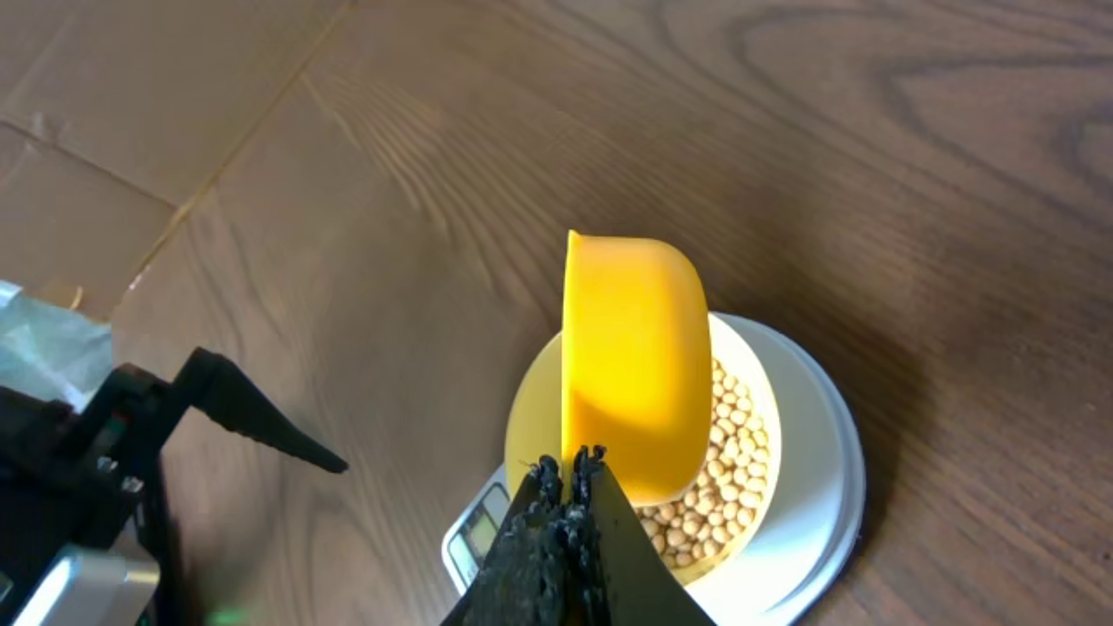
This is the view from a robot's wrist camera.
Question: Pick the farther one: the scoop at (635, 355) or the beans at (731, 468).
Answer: beans

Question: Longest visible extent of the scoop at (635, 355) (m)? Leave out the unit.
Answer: 0.058

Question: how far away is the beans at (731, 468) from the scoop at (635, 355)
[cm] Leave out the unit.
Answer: 15.3

